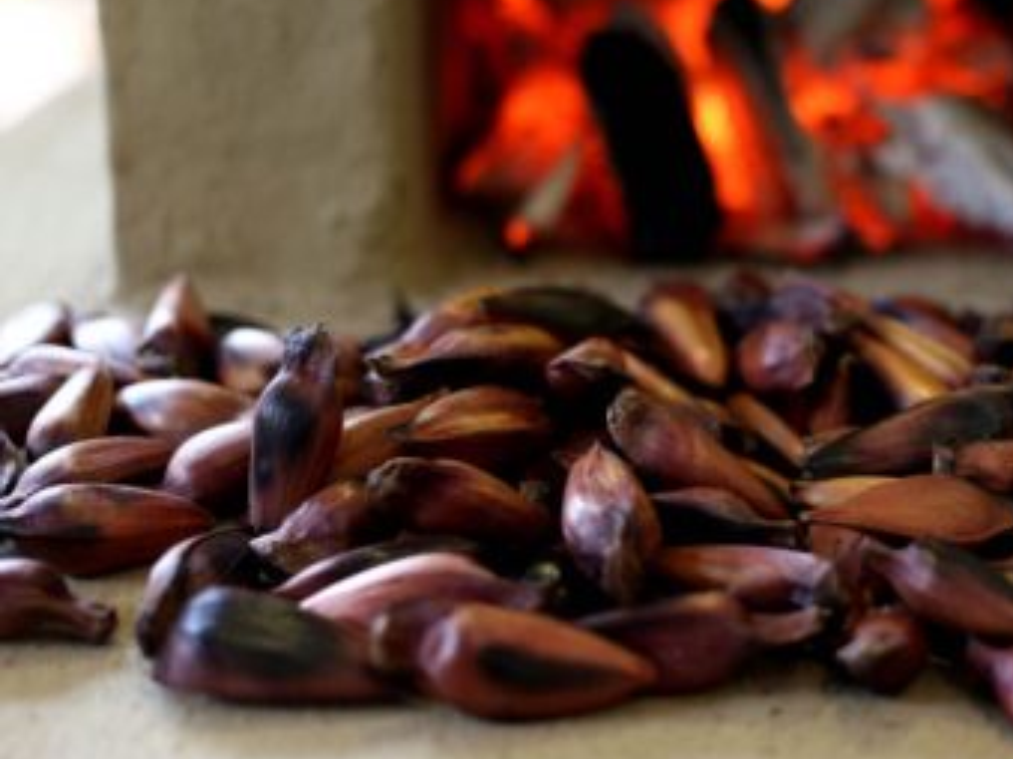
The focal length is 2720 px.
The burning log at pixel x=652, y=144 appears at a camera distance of one hundred thirty-three centimetres.
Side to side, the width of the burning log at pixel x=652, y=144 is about four centimetres.
